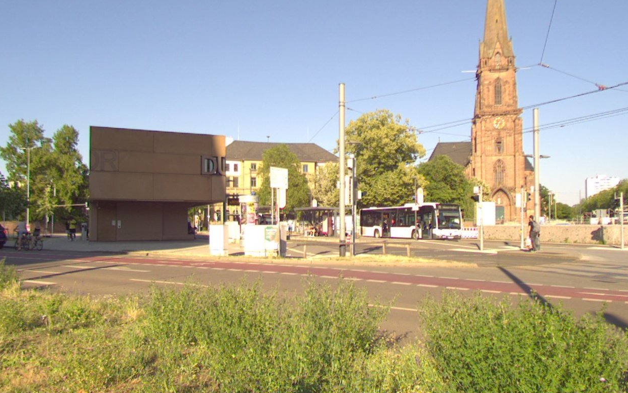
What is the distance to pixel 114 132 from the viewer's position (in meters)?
33.7

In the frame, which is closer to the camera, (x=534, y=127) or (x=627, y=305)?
(x=627, y=305)

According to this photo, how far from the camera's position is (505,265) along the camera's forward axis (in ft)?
60.4

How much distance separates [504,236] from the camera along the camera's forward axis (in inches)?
1769

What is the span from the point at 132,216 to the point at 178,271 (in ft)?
76.5

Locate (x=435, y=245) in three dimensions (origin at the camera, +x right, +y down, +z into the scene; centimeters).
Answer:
(777, 306, 3252)

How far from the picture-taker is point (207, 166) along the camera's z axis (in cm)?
3632

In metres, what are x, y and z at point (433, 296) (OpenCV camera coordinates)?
(2.45, 2.01, 10.41)

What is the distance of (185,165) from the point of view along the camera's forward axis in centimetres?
3547

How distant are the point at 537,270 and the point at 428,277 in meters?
5.33

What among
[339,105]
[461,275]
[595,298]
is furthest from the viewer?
[339,105]

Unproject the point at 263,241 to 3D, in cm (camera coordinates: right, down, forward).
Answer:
(-209, 180, 2065)

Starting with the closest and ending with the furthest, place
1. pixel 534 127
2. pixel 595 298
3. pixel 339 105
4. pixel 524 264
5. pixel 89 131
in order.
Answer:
pixel 595 298
pixel 524 264
pixel 339 105
pixel 534 127
pixel 89 131

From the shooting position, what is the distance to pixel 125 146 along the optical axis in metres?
33.9

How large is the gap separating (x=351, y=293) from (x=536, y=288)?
4375mm

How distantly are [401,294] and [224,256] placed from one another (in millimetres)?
12646

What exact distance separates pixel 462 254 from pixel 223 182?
59.4ft

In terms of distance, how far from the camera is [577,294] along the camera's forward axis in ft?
34.9

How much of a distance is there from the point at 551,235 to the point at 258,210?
1004 inches

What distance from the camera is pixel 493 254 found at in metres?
25.8

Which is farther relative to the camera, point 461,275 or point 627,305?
point 461,275

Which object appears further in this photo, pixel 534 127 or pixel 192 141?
pixel 192 141

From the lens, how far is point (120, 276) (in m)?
14.2
